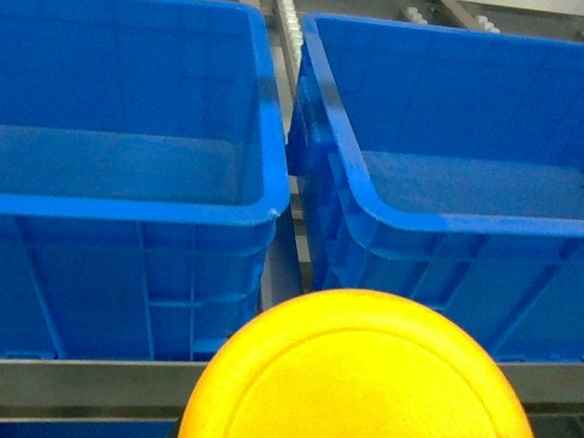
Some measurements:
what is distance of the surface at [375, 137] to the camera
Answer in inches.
23.4 inches
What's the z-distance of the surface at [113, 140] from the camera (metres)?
0.544 metres
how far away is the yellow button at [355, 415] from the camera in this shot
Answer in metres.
0.075 metres
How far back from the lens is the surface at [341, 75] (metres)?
0.533 metres
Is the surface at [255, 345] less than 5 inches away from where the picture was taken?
yes
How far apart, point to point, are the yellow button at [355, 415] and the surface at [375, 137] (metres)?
0.541 metres
